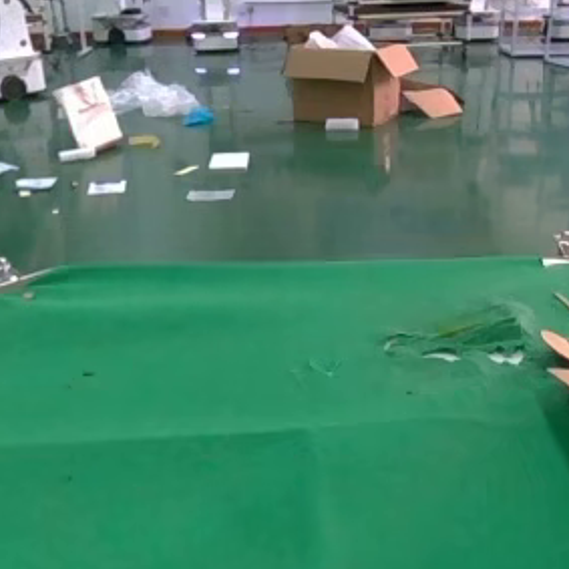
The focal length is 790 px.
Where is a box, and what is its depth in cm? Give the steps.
Location: (340, 83)
Edge pixels: (292, 87), (399, 85)
Apparent span = sqrt((399 - 292)^2 + (87 - 85)^2) = 107 px
Real span: about 54.9 cm
Distance = focal length * real span / apparent span = 790 * 54.9 / 107 = 405.3 cm
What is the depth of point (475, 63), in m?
5.108
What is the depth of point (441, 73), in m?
4.891
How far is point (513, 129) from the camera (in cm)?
394.8
